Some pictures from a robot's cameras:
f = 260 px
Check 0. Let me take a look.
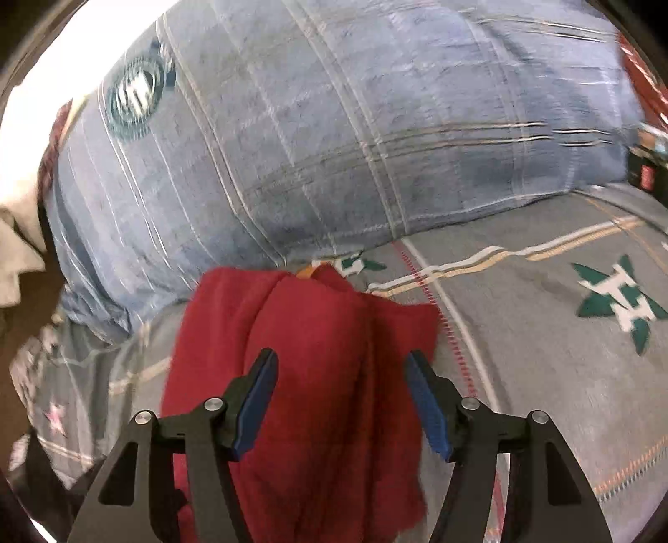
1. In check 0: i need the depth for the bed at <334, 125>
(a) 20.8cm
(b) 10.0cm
(a)
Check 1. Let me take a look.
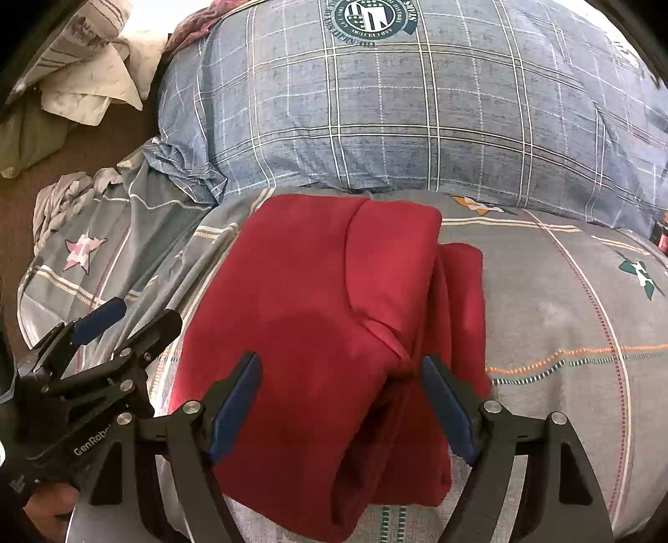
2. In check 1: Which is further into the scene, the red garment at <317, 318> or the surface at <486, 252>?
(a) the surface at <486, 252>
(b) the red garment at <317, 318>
(a)
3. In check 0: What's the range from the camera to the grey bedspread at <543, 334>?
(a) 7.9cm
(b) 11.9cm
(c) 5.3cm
(b)
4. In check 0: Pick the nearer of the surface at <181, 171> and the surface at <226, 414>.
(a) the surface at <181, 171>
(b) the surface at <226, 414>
(b)
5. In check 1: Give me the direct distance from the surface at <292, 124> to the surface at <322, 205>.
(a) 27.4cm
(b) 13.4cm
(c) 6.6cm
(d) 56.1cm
(a)
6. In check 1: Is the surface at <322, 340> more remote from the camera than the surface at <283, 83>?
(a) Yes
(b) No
(b)
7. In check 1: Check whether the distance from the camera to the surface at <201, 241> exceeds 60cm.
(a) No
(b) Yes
(a)
